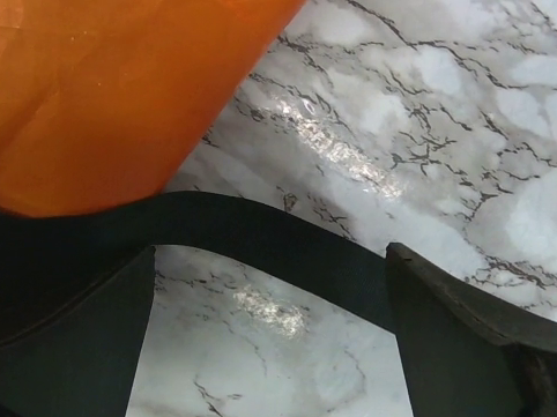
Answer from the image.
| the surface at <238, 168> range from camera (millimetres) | 157 |
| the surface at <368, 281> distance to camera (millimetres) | 175 |
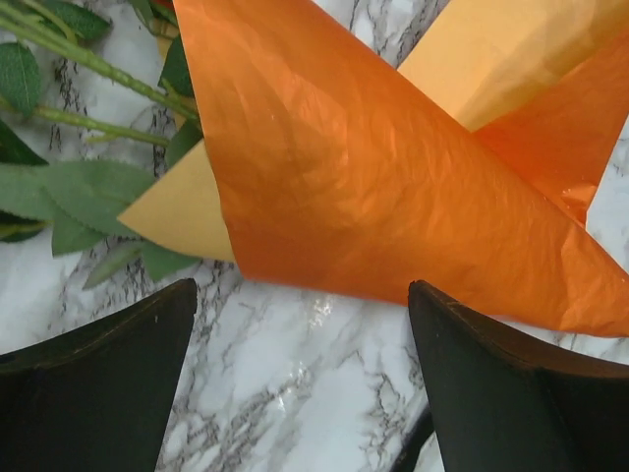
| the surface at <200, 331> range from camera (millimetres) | 228 |
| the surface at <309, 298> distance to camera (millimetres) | 243 |
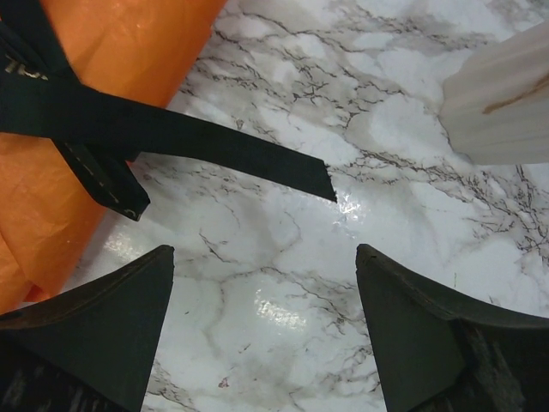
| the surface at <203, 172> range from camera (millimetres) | 225 |
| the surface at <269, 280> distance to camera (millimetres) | 239 |
